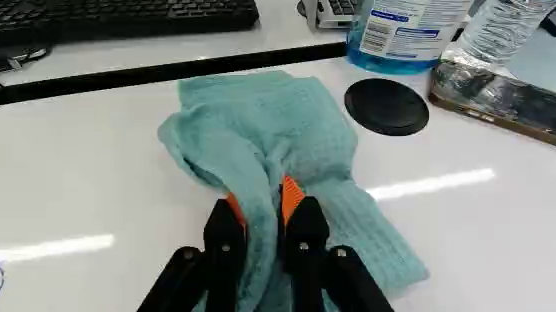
- measured distance the phone at <508, 103> to the black disc at <381, 104>: 0.14 m
- the black disc at <381, 104> breadth: 0.09 m
- the green towel distance from lens: 0.23 m
- sensor-to-black disc at <381, 104> distance: 0.27 m
- the phone depth estimate: 0.25 m
